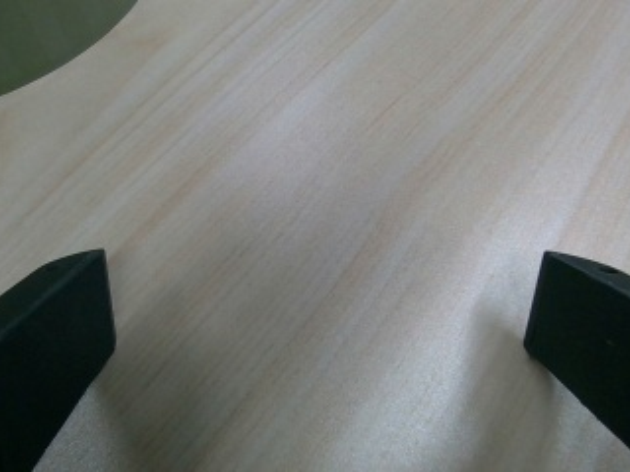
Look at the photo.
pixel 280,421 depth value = 0.091 m
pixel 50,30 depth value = 0.122 m
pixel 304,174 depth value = 0.120 m
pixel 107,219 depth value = 0.109 m
